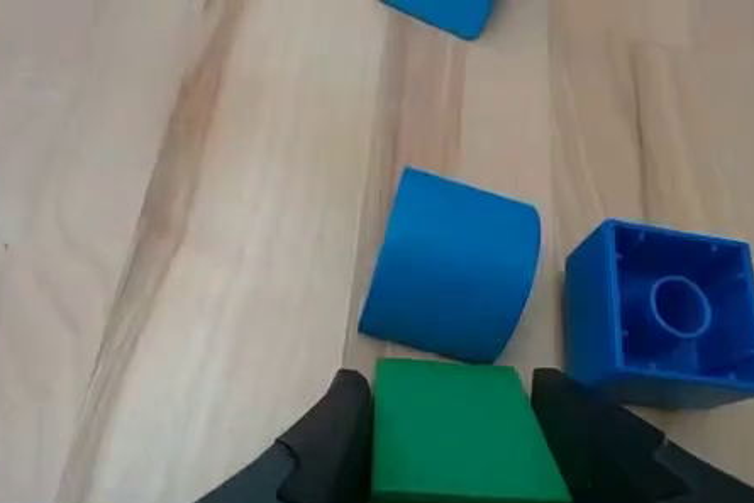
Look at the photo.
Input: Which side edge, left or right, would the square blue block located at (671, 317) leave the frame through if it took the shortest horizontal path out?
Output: right
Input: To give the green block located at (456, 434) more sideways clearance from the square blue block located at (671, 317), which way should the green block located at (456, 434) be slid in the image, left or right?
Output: left
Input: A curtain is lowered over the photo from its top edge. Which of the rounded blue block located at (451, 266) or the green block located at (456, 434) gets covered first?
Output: the rounded blue block
